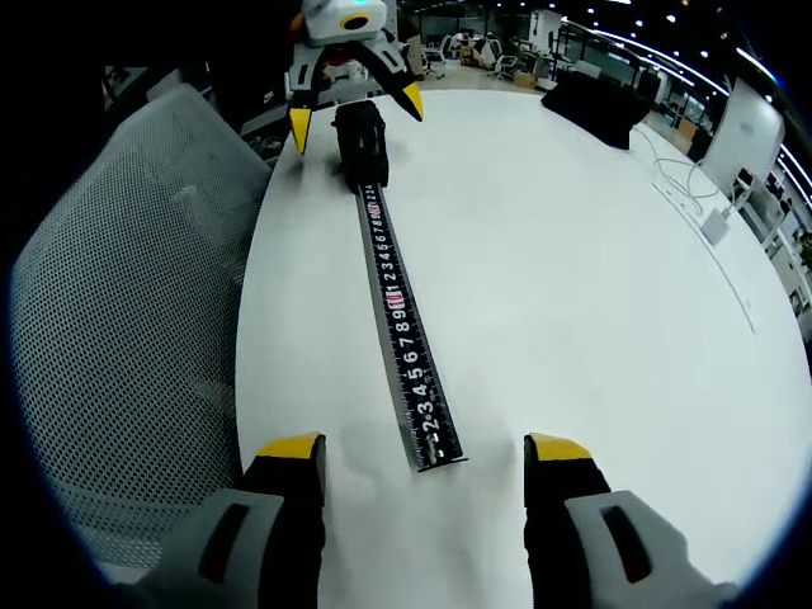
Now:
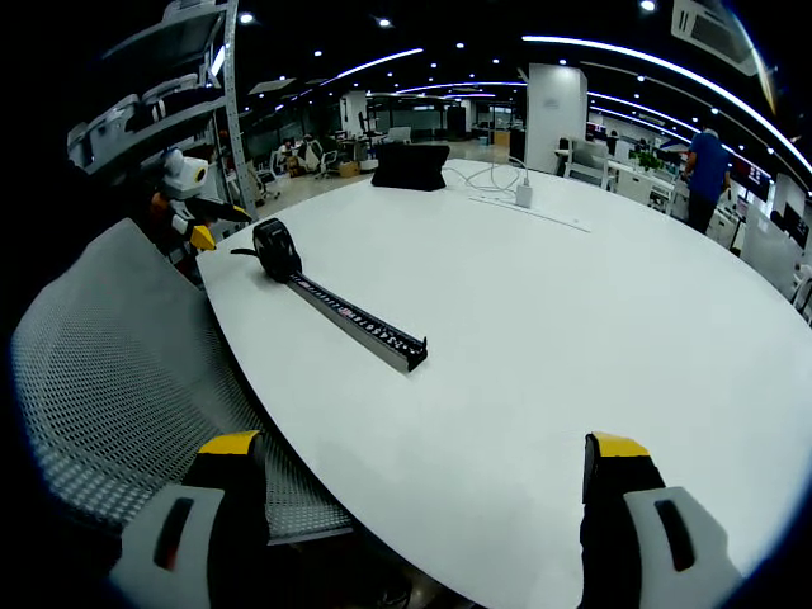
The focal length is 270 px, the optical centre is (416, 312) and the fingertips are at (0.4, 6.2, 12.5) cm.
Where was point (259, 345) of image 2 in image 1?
[278, 275]
